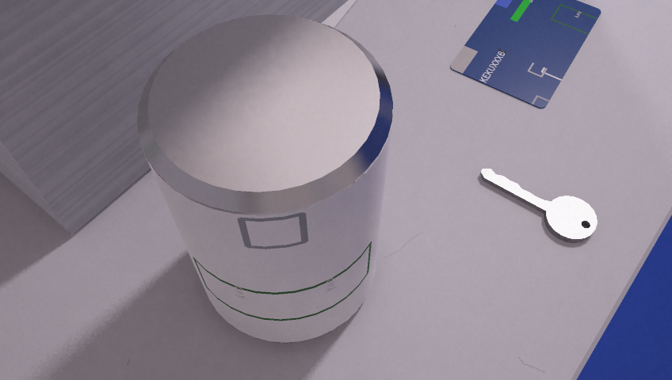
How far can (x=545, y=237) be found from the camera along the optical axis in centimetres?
27.8

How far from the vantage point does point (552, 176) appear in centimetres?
29.6

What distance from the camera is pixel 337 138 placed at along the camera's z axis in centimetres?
17.0

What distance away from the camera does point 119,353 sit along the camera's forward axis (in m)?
0.251

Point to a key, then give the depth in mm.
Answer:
(555, 211), 281 mm

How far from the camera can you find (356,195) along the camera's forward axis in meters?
0.176

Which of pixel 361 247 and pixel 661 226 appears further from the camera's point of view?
pixel 661 226

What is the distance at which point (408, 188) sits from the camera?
292 mm

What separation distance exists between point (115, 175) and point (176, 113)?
0.117 m

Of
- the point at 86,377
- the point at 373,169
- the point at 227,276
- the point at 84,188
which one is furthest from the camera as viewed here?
the point at 84,188

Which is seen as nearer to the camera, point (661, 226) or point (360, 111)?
point (360, 111)

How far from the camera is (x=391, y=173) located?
0.297 metres

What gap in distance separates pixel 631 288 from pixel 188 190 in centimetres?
112.8

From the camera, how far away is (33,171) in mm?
239

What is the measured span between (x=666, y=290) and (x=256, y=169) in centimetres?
114.9

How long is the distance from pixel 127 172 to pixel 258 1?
100 millimetres

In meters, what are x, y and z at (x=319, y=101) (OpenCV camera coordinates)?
(-0.005, -0.025, 0.177)

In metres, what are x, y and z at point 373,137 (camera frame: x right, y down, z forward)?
(0.010, -0.014, 0.172)
